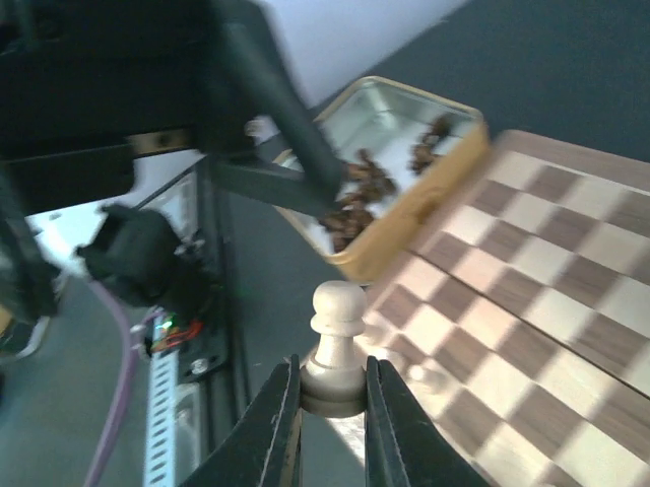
What's the depth of the spot at pixel (576,463) in this frame?
21.0 centimetres

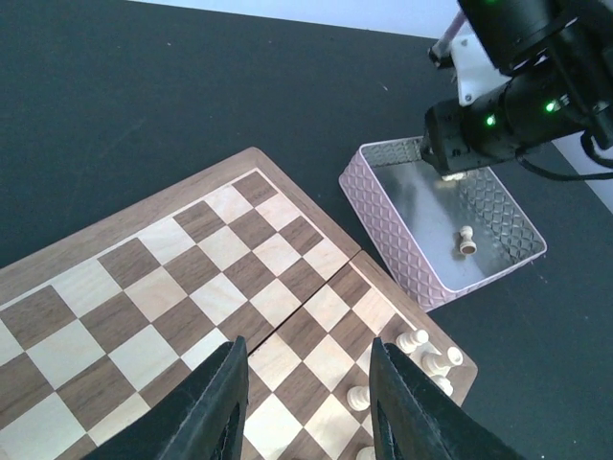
What's the depth of the spot at pixel (418,201) in this frame?
43.7 centimetres

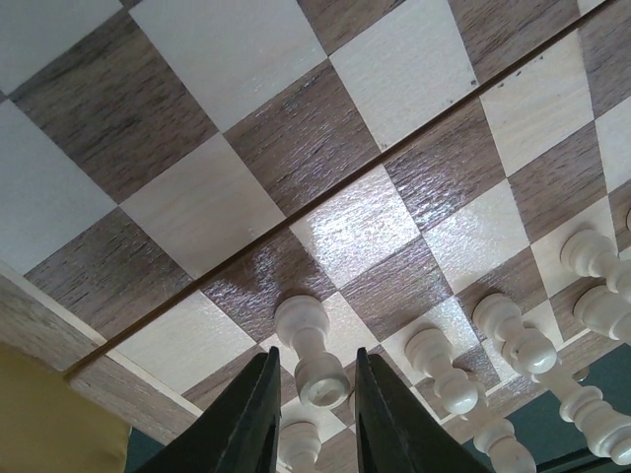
What's the depth of the spot at pixel (62,344) in this frame?
10.6 centimetres

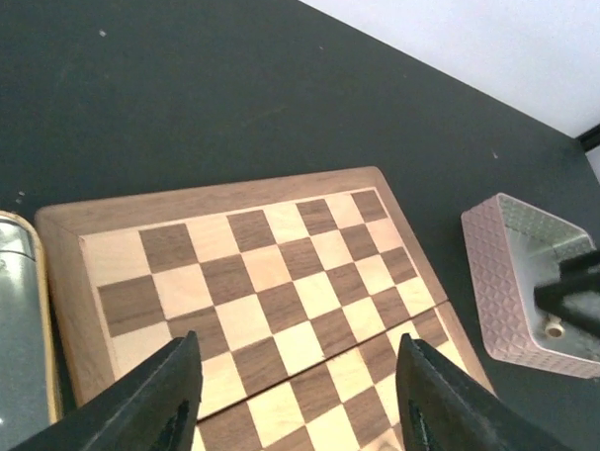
What's the depth of the spot at pixel (6,191) in this frame?
23.8 centimetres

